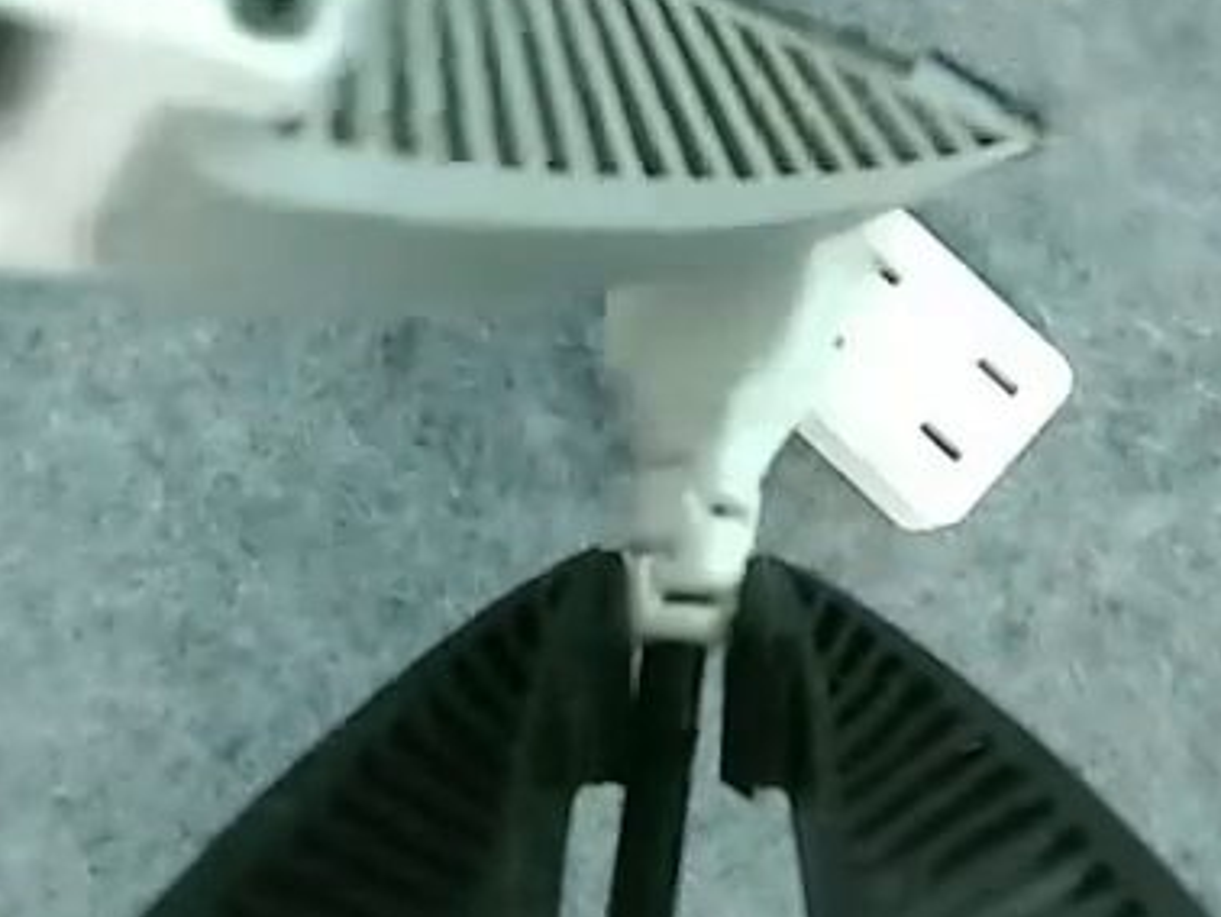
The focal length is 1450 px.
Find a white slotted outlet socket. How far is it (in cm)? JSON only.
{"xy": [948, 382], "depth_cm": 19.2}
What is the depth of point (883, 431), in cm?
19.0
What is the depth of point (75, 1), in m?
0.07
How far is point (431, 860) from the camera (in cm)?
9.1
